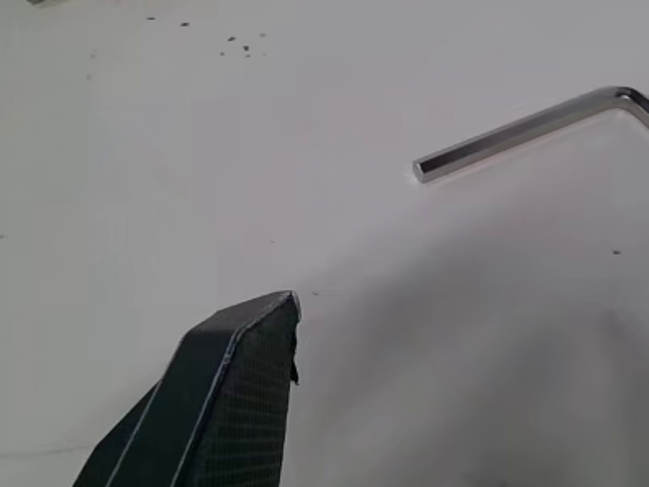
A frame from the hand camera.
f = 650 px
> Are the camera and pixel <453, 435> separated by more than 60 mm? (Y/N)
Y
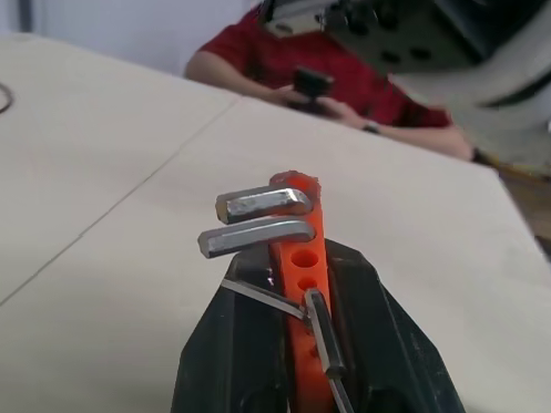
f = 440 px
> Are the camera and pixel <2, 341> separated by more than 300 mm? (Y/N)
N
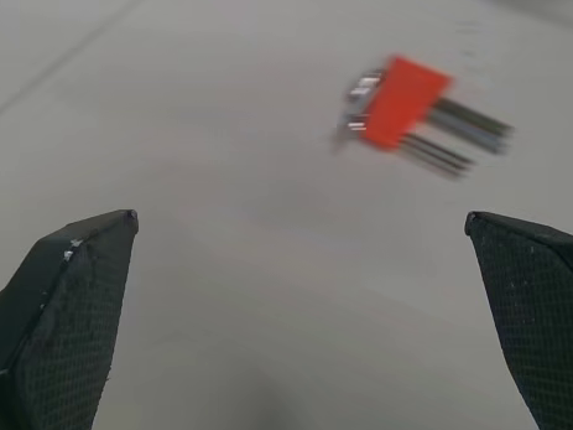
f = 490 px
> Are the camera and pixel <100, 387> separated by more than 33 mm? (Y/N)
Y
